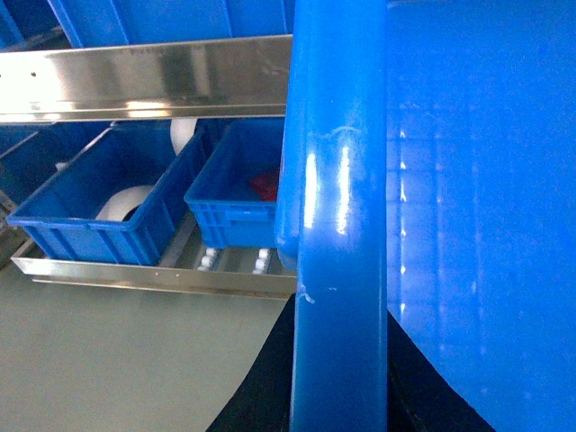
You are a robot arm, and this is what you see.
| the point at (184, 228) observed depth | 97cm |
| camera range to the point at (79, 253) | 91cm |
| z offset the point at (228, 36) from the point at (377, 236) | 34cm |
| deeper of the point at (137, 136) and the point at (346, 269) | the point at (137, 136) |
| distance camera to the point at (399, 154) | 23cm |
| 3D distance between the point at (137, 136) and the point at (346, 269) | 120cm |
